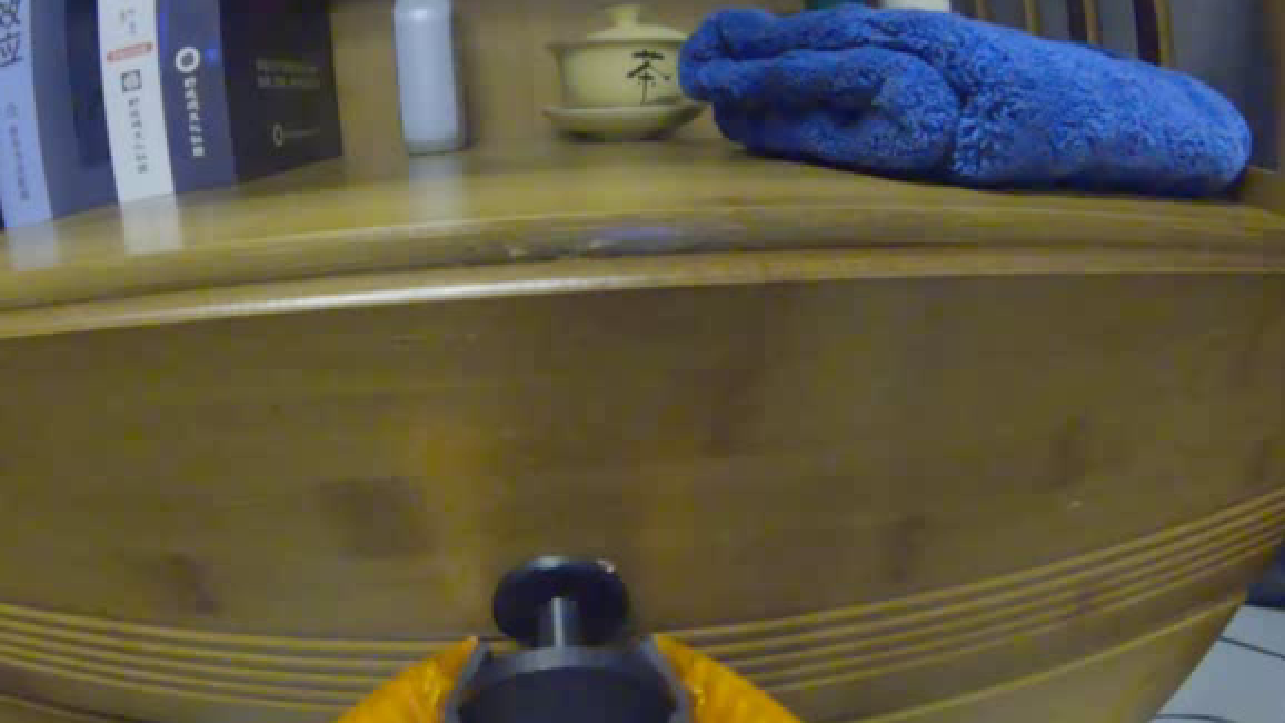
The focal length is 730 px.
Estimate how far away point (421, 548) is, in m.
0.136
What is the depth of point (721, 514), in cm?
13.7
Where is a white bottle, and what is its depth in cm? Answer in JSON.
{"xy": [427, 87], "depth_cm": 33.7}
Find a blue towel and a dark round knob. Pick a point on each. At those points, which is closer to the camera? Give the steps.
Blue towel: pixel (863, 87), depth ~ 16.6 cm
Dark round knob: pixel (556, 599), depth ~ 13.6 cm
Compare the depths: 13.6 < 16.6
Closer: dark round knob
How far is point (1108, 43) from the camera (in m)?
0.229
